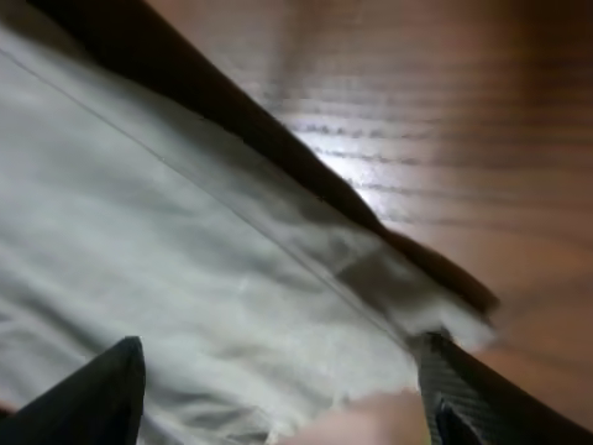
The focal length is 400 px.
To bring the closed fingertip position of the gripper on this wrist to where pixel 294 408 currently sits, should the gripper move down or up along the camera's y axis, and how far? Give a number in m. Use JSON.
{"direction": "down", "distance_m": 0.064}

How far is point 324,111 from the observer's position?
0.363 ft

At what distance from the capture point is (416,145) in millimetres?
111

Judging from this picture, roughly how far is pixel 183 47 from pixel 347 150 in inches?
2.10

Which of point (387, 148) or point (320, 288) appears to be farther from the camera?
point (320, 288)

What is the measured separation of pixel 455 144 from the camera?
0.109m

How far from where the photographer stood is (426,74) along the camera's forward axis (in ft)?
0.327

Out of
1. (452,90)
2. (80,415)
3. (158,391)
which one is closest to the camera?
(80,415)

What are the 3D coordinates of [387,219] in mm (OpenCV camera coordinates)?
(28, -1, 128)

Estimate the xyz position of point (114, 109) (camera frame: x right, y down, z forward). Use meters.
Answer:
(-0.057, -0.035, 0.123)

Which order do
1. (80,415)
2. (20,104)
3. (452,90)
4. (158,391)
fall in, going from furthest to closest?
(158,391), (20,104), (452,90), (80,415)

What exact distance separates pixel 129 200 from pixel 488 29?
12.4 cm

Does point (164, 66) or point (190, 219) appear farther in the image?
point (190, 219)

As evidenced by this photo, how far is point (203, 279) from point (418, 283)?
0.084 meters

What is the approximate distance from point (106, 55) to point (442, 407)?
0.410ft

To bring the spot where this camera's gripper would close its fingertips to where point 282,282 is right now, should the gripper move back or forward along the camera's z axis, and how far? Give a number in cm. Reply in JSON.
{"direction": "forward", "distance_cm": 6.0}

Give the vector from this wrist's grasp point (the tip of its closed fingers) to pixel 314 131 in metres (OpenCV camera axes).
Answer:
(0.009, -0.060, 0.020)

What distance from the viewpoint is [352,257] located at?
14.0cm

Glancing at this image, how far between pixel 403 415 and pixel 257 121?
159 mm

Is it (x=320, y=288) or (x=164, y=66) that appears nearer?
(x=164, y=66)

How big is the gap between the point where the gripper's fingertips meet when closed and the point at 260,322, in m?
0.080

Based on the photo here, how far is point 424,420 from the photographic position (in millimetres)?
194

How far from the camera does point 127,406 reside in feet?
0.272

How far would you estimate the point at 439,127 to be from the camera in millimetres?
107

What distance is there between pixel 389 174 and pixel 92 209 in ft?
0.370

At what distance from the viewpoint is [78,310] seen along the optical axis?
0.198 m

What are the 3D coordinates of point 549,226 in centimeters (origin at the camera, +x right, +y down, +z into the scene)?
(7.3, 0.1, 11.8)
